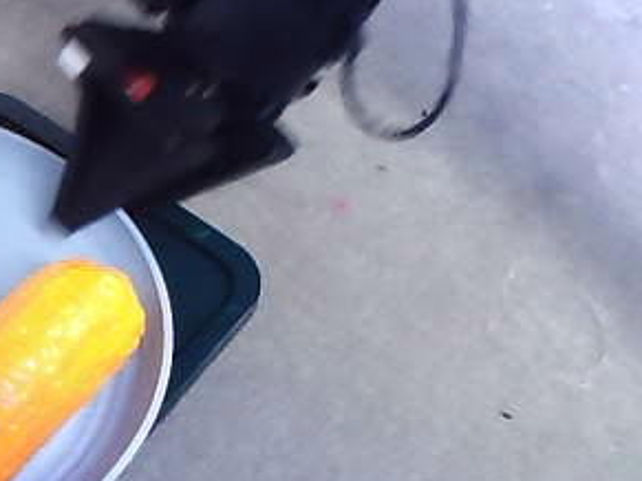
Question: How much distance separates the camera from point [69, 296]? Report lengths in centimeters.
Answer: 39.5 cm

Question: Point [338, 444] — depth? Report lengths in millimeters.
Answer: 433 mm

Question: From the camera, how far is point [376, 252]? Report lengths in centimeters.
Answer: 50.5 cm

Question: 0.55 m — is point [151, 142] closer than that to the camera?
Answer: yep

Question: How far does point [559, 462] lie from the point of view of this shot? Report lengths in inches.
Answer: 17.9 in

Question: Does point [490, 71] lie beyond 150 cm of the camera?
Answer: nope

